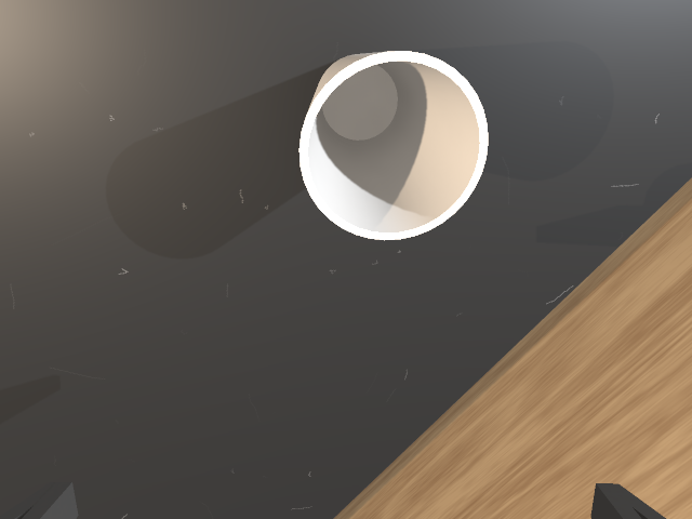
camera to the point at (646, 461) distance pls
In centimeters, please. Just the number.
54.4

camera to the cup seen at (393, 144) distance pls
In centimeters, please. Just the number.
24.5

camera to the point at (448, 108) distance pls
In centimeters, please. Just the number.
18.9

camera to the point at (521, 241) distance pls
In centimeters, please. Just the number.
30.7

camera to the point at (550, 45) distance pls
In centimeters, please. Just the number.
25.5

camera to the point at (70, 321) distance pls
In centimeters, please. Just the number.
30.3

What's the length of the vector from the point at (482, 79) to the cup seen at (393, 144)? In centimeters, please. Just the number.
6.3

